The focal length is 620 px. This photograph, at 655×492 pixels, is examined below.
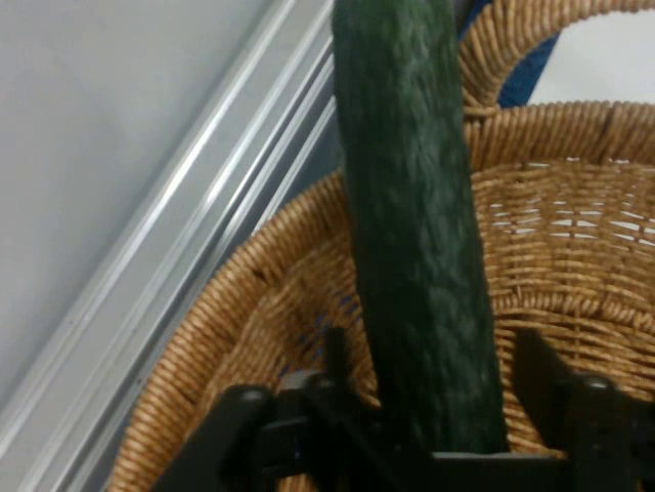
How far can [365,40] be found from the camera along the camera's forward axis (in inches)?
6.27

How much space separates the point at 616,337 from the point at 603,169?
0.224 ft

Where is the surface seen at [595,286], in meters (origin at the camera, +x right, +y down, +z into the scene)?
(0.105, 0.016, 0.245)

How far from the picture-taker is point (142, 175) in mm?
359

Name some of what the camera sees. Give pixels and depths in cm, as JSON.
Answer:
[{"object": "cucumber", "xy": [409, 205], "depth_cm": 15.9}]

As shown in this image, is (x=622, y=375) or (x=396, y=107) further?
(x=622, y=375)

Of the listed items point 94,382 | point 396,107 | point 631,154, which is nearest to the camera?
point 396,107

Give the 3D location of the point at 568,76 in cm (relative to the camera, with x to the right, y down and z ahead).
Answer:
(12.5, -8.8, 32.4)

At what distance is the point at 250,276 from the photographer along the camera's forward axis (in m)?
0.224

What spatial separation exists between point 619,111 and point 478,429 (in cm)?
11.4

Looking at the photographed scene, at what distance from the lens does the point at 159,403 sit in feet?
0.677

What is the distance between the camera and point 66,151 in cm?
31.0

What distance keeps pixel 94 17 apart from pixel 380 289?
0.216m

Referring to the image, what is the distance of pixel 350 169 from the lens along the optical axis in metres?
0.168

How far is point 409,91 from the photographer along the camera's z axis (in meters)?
0.157

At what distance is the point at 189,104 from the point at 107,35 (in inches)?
2.70

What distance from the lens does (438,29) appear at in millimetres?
160

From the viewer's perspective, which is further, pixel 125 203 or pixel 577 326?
pixel 125 203
